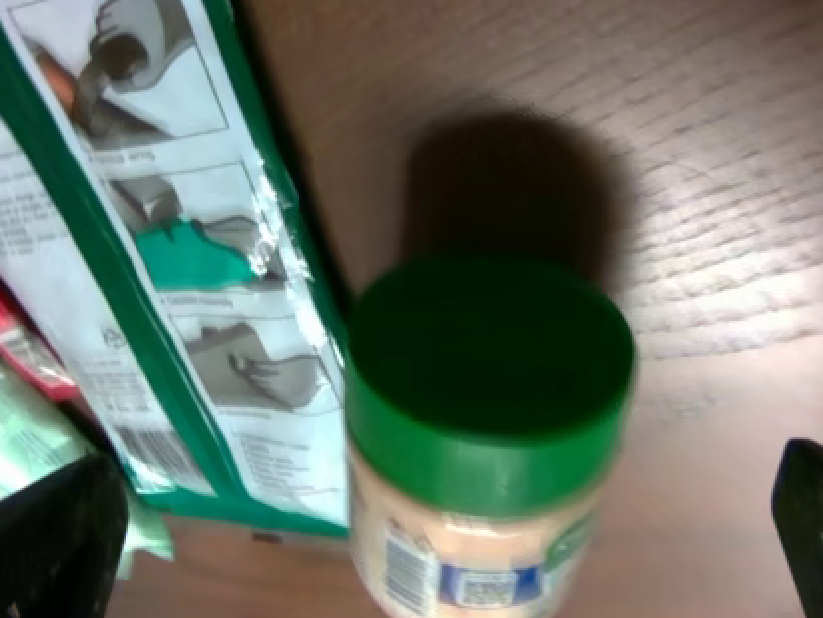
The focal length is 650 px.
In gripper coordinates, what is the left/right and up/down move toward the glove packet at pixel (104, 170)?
Move the gripper 9.4 cm left and 2.1 cm up.
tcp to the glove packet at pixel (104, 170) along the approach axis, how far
Close to 10.2 cm.
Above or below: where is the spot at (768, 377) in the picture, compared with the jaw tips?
In the picture, the spot at (768, 377) is above the jaw tips.
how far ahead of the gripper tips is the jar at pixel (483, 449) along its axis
I'd say 2.3 cm.
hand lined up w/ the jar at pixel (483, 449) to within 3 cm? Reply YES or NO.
YES
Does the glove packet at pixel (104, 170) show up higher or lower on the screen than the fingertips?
The glove packet at pixel (104, 170) is higher in the camera image.
